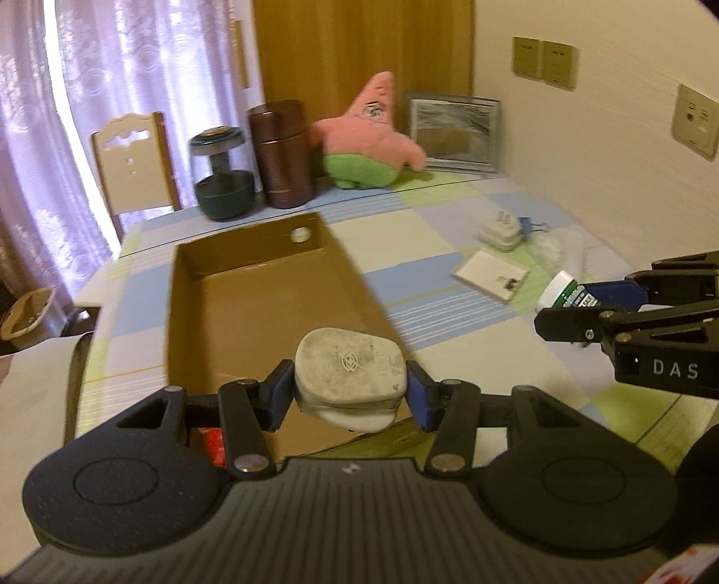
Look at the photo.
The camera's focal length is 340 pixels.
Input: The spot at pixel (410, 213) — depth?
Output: Around 56.7cm.
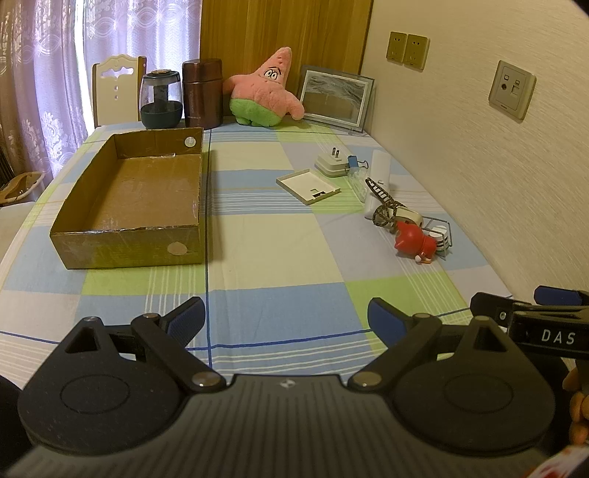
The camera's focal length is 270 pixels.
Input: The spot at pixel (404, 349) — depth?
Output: Around 7.1cm.
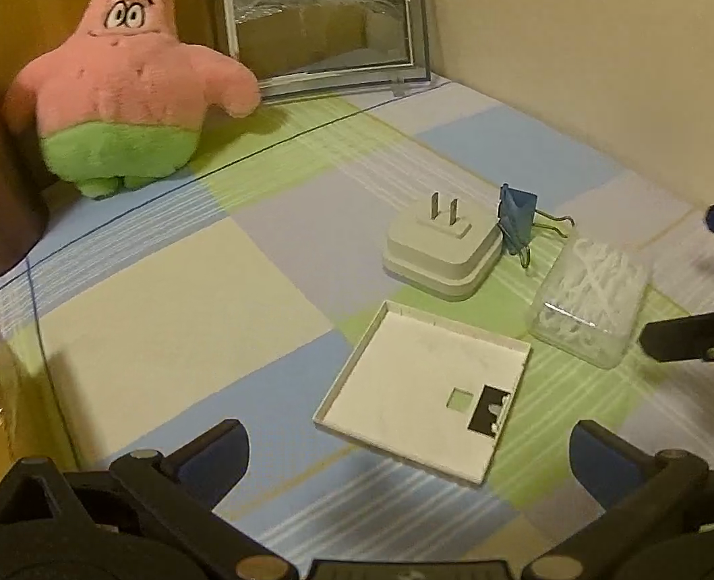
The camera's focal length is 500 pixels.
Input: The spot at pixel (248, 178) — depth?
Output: Around 40.4cm.
